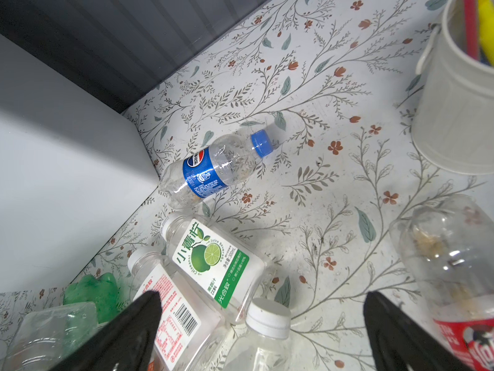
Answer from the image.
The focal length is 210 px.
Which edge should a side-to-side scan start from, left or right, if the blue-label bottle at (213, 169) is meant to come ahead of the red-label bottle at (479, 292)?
left
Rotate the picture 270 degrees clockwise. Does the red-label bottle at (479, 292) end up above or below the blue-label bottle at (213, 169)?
above
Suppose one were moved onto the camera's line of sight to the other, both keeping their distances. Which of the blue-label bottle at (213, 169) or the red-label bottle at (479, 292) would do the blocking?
the red-label bottle
